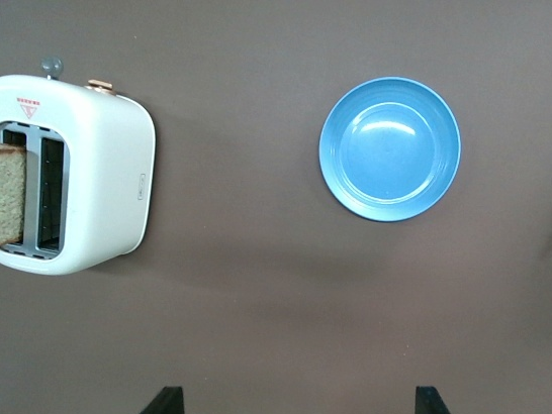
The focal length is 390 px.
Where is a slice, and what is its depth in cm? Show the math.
Pixel: (11, 156)
Opposite edges: (12, 145), (12, 241)
Span in pixels = 241 − 145 = 96 px
True span ≈ 10.8 cm
Distance from the camera = focal length × true span ÷ span in pixels = 390 × 10.8 ÷ 96 = 43.9 cm
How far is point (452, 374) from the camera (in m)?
0.65
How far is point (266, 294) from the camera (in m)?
0.63
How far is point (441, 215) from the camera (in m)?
0.60
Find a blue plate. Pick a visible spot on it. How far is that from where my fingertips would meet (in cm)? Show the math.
Where the fingertips would meet: at (301, 394), depth ≈ 16.4 cm
Blue plate: at (390, 146), depth ≈ 57.1 cm
Forward = object depth − fingertip depth = 57.1 − 16.4 = 40.7 cm
Right of the fingertips ≈ 10.4 cm
Down from the fingertips ≈ -20.8 cm
Distance = √(forward² + right² + down²) = √(40.7² + 10.4² + (-20.8)²) = 46.9 cm
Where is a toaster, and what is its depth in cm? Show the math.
Pixel: (87, 136)
Opposite edges: (77, 86), (77, 271)
Span in pixels = 271 − 86 = 185 px
True span ≈ 21.3 cm
Distance from the camera = focal length × true span ÷ span in pixels = 390 × 21.3 ÷ 185 = 44.9 cm
